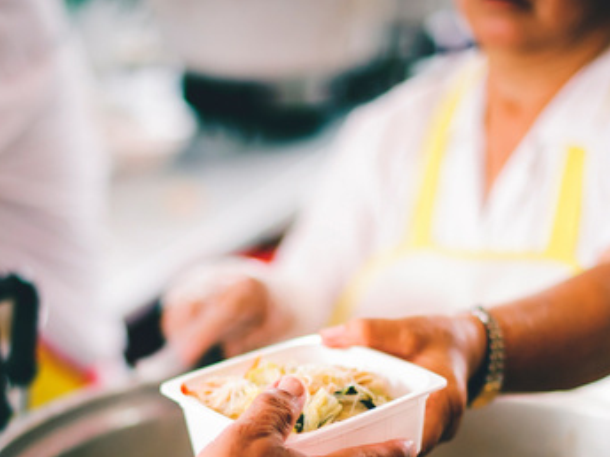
distance from camera to the gold bracelet?
A. 78.5cm
B. 266.4cm
C. 144.6cm
D. 490.9cm
A. 78.5cm

Depth ordering question: the spot at (339, 441) in front of the spot at (502, 218) relative to the camera?
A. Yes
B. No
A. Yes

please estimate depth for the spot at (357, 229)
A. 543.3cm
B. 54.2cm
C. 252.0cm
D. 116.9cm
D. 116.9cm

Along the viewing direction, how far away is the spot at (440, 273)?
A. 177.1cm
B. 108.1cm
B. 108.1cm

